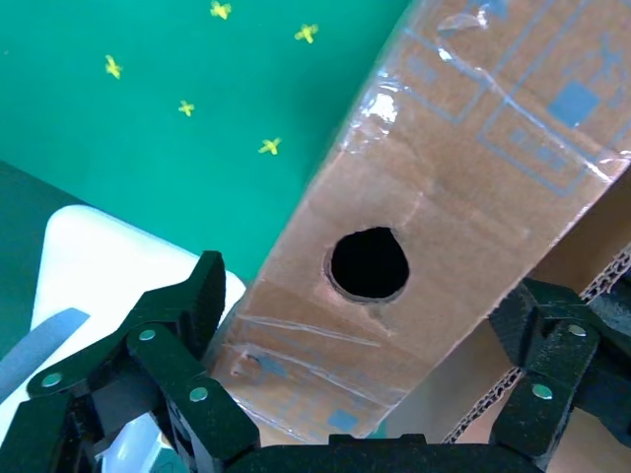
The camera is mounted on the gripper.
Input: Give the depth of the spot at (173, 36) relative to the camera. Use centimetres. Tell me briefly.
Output: Somewhere near 31.5 centimetres.
Input: Work out how far the spot at (71, 264) is from the camera's viewpoint. Use centimetres. Tell me briefly.
Output: Roughly 43.4 centimetres.
Input: What's the z-distance of the spot at (345, 29) from the camera (centimetres)? Tell me briefly.
Output: 29.3 centimetres or so.
Input: camera to the spot at (288, 44) distance pls
Use centimetres. Tell me briefly.
Output: It's roughly 30.4 centimetres from the lens.
Input: Estimate depth: the spot at (35, 407). Use centimetres. Tell me briefly.
Output: Estimated at 8.3 centimetres.
Input: The spot at (345, 29) from the spot at (173, 36), distance (centimetres)? Tell me briefly.
Output: 12.6 centimetres or so.
Input: From this vantage point, how far off is the spot at (44, 191) (centimetres)? Tell me briefly.
Output: 40.4 centimetres or so.
Input: How far apart are the spot at (71, 264) and the spot at (35, 407) in real space, point to point (centimetres)? Tell me briefly.
Output: 39.8 centimetres or so.
